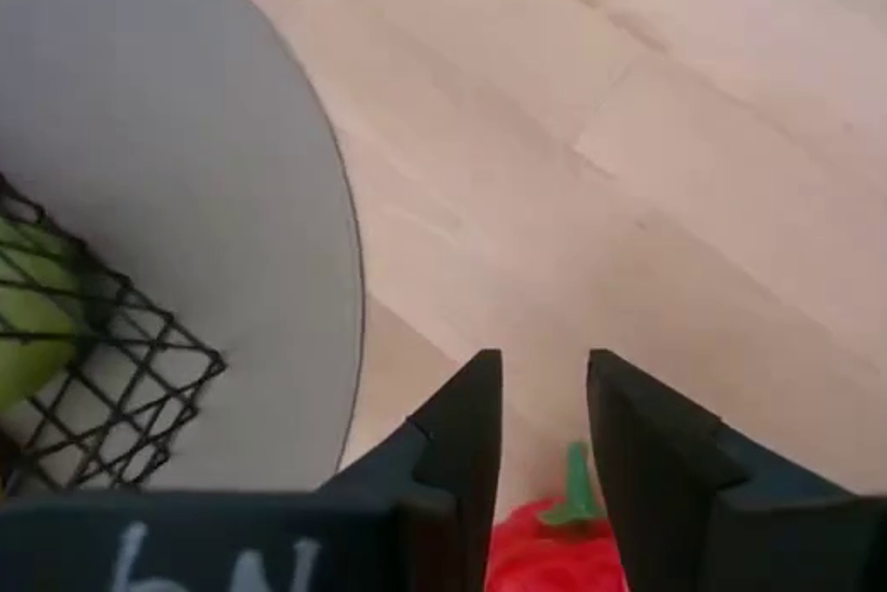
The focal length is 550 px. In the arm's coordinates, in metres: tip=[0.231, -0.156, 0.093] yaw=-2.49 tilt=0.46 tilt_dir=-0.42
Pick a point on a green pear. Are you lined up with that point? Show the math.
Green pear: pixel (7, 367)
Spot straight below the gripper: (585, 341)
Error right in the image ≈ -0.209 m
Error up in the image ≈ -0.010 m
Image right, in the arm's axes = (cos(yaw), sin(yaw)) = (cos(-2.49), sin(-2.49)) = (-0.795, -0.606)
Image up, in the arm's axes = (-sin(yaw), cos(yaw)) = (0.606, -0.795)
Move = error right × image right + error up × image up = -0.209 × (-0.795, -0.606) + (-0.010) × (0.606, -0.795) = (0.160, 0.135) m
Target = tip + move = (0.231, -0.156) + (0.160, 0.135) = (0.391, -0.021) m
Length of the move = √(0.160² + 0.135²) = 0.209 m
Lined up (within 0.02 m)? 0.209 ≥ 0.02, so no
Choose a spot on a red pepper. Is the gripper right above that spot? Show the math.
Red pepper: pixel (568, 517)
Spot straight below the gripper: (585, 341)
Error right in the image ≈ -0.006 m
Error up in the image ≈ -0.064 m
Image right, in the arm's axes = (cos(yaw), sin(yaw)) = (cos(-2.49), sin(-2.49)) = (-0.795, -0.606)
Image up, in the arm's axes = (-sin(yaw), cos(yaw)) = (0.606, -0.795)
Move = error right × image right + error up × image up = -0.006 × (-0.795, -0.606) + (-0.064) × (0.606, -0.795) = (-0.034, 0.055) m
Target = tip + move = (0.231, -0.156) + (-0.034, 0.055) = (0.197, -0.101) m
Length of the move = √((-0.034)² + 0.055²) = 0.065 m
Lined up (within 0.02 m)? 0.065 ≥ 0.02, so no
